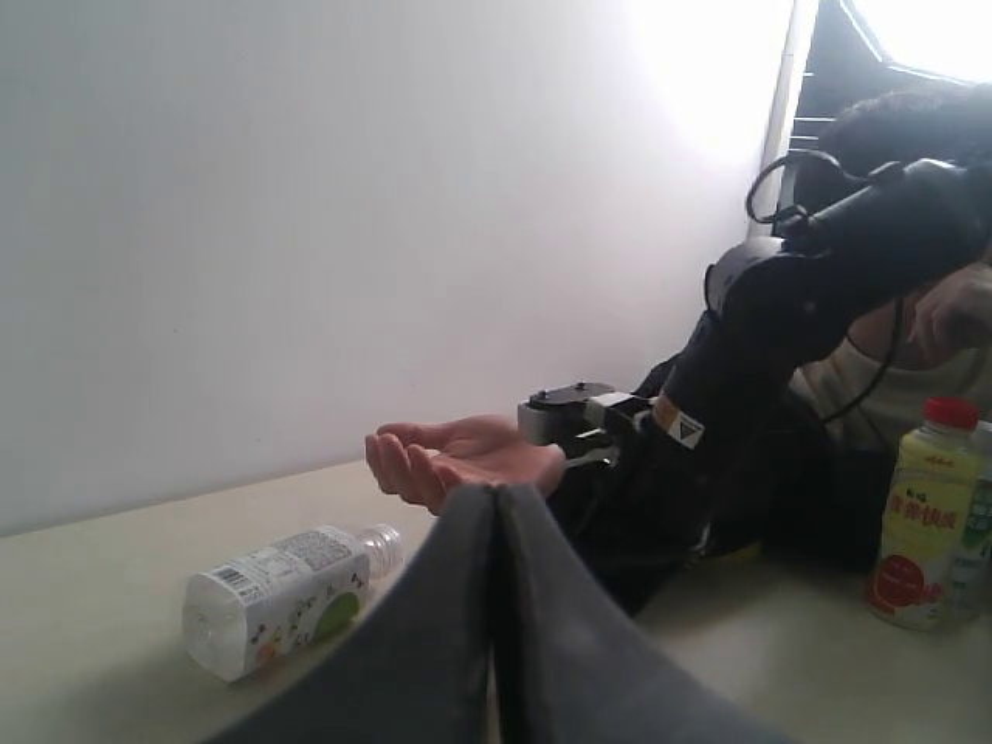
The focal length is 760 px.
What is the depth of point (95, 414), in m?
0.659
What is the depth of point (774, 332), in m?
0.408
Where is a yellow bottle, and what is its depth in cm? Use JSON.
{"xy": [927, 512], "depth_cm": 62.2}
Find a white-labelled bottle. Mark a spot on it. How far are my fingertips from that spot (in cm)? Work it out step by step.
Where the fingertips would meet: at (503, 540), depth ≈ 12.0 cm
White-labelled bottle: at (285, 597), depth ≈ 50.0 cm
Forward = object depth − fingertip depth = 50.0 − 12.0 = 38.0 cm
Right of the fingertips ≈ -13.6 cm
Down from the fingertips ≈ 13.7 cm
Total distance = √(forward² + right² + down²) = √(38.0² + (-13.6)² + 13.7²) = 42.6 cm
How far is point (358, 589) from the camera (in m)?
0.562
